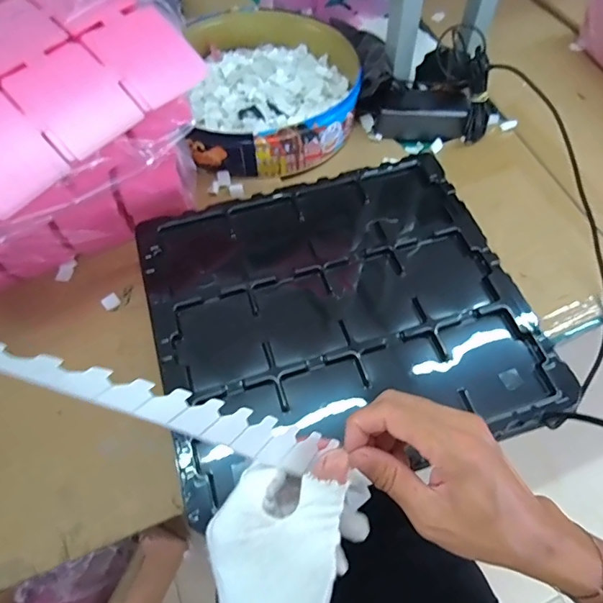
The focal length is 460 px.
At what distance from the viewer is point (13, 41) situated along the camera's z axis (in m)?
0.419

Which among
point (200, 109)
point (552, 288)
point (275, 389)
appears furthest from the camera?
point (200, 109)

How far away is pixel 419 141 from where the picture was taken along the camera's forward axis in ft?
2.230

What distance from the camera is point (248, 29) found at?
2.399ft

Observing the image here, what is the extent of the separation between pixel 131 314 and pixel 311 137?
0.325 meters

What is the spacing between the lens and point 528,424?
0.413m

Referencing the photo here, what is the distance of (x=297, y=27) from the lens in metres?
0.717

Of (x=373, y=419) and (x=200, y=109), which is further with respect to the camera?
(x=200, y=109)

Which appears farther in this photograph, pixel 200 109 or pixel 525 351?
pixel 200 109

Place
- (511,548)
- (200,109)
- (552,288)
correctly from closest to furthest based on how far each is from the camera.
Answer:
(511,548) → (552,288) → (200,109)

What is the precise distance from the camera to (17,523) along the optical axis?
43.8 cm

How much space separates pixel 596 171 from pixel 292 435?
1.938 ft

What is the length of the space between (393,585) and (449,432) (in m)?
0.350

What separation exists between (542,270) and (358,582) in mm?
435

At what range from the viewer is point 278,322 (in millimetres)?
471

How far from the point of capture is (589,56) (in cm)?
73.6

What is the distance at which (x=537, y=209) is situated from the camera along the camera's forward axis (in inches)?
24.01

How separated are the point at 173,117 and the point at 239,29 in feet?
1.066

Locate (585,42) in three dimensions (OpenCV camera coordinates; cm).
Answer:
(46.2, -42.1, 74.1)

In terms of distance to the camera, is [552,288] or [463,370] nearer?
[463,370]

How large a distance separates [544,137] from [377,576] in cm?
62.4

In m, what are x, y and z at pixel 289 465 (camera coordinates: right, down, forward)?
(-0.007, 0.101, 0.281)

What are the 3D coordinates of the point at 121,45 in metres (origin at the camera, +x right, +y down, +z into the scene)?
(-0.166, -0.235, 0.418)
